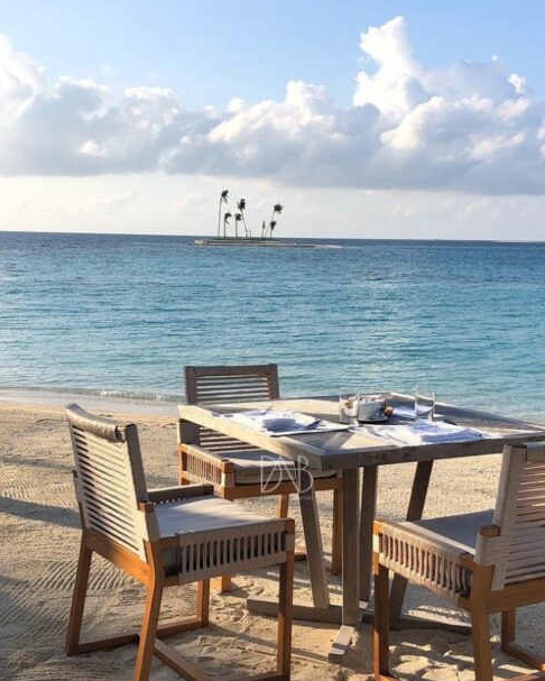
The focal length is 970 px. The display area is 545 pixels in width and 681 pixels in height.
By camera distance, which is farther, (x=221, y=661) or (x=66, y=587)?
(x=66, y=587)

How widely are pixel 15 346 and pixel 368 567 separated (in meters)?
17.2

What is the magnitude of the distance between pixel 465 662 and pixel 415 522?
682 mm

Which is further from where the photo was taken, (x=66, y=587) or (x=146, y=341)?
(x=146, y=341)

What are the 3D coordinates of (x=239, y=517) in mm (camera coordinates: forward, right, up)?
(3586, -124, -662)

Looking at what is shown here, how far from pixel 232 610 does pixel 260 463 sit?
67 cm

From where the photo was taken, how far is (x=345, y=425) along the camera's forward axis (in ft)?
13.2

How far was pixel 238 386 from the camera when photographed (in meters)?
5.23

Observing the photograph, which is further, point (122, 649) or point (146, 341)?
point (146, 341)

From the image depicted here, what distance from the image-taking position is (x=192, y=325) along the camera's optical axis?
26272mm

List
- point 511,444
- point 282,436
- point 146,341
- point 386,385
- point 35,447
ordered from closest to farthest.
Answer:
point 511,444
point 282,436
point 35,447
point 386,385
point 146,341

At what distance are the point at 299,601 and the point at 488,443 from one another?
124 centimetres

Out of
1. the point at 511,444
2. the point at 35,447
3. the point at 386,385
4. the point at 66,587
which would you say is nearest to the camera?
the point at 511,444

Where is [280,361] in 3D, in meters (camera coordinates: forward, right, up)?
(19.88, 0.17, -0.44)

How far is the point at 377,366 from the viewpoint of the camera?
1914cm

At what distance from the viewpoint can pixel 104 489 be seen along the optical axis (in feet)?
11.7

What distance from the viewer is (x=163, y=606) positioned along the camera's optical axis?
434 cm

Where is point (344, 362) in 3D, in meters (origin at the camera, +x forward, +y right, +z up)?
(19.49, 1.45, -0.46)

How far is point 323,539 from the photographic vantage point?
5.45 m

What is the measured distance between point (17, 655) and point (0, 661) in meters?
0.08

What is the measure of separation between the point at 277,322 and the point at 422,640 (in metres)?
24.1

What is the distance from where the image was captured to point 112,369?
17.5m

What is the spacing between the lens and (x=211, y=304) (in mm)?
34002
